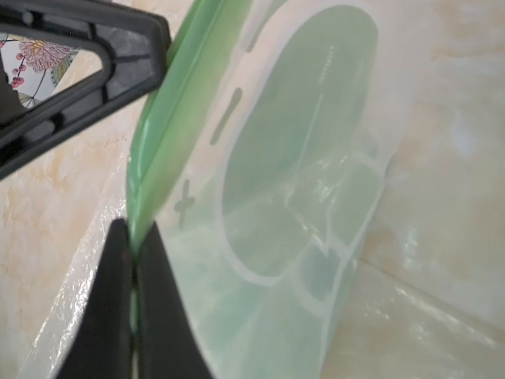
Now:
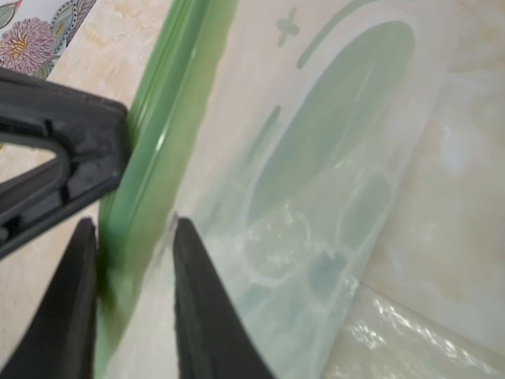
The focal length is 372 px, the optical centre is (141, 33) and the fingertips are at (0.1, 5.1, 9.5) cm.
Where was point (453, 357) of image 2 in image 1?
[457, 332]
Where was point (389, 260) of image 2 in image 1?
[393, 238]
